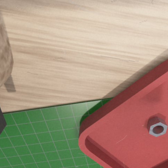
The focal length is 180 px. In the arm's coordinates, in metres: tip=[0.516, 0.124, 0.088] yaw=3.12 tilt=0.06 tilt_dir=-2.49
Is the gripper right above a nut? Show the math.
Nut: pixel (157, 129)
Going straight down, the gripper lands at: (89, 91)
Offset right in the picture ≈ 0.052 m
Offset up in the picture ≈ -0.033 m
Picture right, in the arm's axes = (cos(yaw), sin(yaw)) = (cos(3.12), sin(3.12)) = (-1.000, 0.022)
Picture up, in the arm's axes = (-sin(yaw), cos(yaw)) = (-0.022, -1.000)
Move = offset right × picture right + offset up × picture up = 0.052 × (-1.000, 0.022) + (-0.033) × (-0.022, -1.000) = (-0.051, 0.034) m
Target = tip + move = (0.516, 0.124) + (-0.051, 0.034) = (0.465, 0.158) m
Length of the move = √((-0.051)² + 0.034²) = 0.061 m
Lined up (within 0.02 m)? 0.061 ≥ 0.02, so no
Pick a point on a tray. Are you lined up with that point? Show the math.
Tray: pixel (131, 124)
Going straight down, the gripper lands at: (89, 91)
Offset right in the picture ≈ 0.032 m
Offset up in the picture ≈ -0.029 m
Picture right, in the arm's axes = (cos(yaw), sin(yaw)) = (cos(3.12), sin(3.12)) = (-1.000, 0.022)
Picture up, in the arm's axes = (-sin(yaw), cos(yaw)) = (-0.022, -1.000)
Move = offset right × picture right + offset up × picture up = 0.032 × (-1.000, 0.022) + (-0.029) × (-0.022, -1.000) = (-0.031, 0.030) m
Target = tip + move = (0.516, 0.124) + (-0.031, 0.030) = (0.485, 0.154) m
Length of the move = √((-0.031)² + 0.030²) = 0.043 m
Lined up (within 0.02 m)? 0.043 ≥ 0.02, so no
